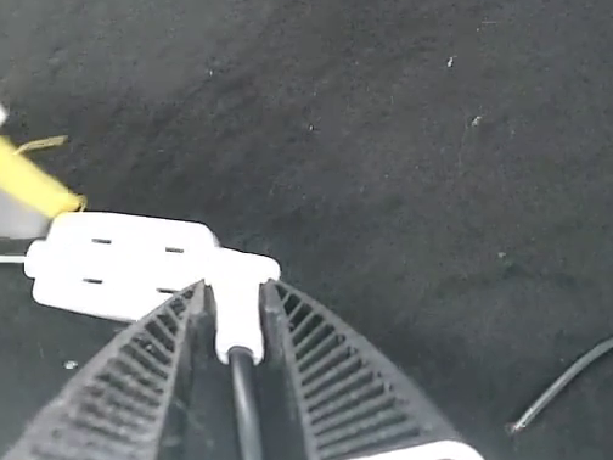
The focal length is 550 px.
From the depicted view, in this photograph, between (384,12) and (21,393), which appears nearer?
(21,393)

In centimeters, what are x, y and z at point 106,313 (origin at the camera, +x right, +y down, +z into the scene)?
(-5.8, 2.4, 15.6)

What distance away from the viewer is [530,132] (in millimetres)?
186

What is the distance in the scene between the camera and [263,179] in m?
0.18

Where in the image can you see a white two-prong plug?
[240, 309]

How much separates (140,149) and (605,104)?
0.15 m

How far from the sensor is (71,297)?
15.6cm

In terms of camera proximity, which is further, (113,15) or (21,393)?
(113,15)

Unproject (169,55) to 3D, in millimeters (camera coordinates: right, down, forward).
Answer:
(-49, -62, 194)

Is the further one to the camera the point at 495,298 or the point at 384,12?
the point at 384,12

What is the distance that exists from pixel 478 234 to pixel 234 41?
0.348 ft

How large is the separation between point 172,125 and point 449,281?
10.5cm

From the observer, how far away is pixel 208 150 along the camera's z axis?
18.5cm

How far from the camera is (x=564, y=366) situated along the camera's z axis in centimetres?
16.8

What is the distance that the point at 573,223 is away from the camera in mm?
179

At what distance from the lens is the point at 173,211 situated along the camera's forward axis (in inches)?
7.08

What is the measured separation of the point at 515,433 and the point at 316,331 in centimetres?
8.8

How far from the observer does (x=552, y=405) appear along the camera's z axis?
0.544ft

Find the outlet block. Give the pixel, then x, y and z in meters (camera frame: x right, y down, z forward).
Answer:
[121, 259], at (-0.054, 0.009, 0.158)
